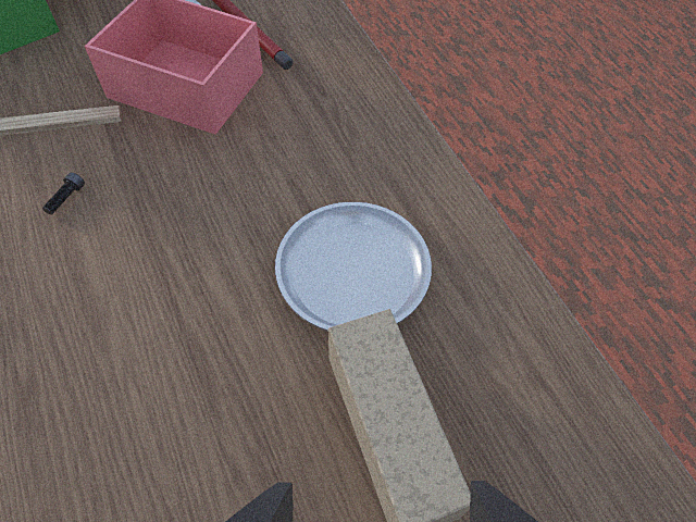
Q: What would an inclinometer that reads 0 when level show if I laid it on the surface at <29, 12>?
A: approximately 90°
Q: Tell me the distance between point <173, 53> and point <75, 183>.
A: approximately 0.119 m
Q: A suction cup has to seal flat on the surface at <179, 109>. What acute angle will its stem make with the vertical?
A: approximately 90°
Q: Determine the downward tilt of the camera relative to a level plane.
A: approximately 57°
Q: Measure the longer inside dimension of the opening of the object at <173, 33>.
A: approximately 0.070 m
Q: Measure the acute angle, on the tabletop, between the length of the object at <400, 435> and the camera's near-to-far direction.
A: approximately 20°
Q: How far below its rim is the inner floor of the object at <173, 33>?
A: approximately 0.035 m
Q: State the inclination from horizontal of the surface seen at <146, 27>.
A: approximately 90°
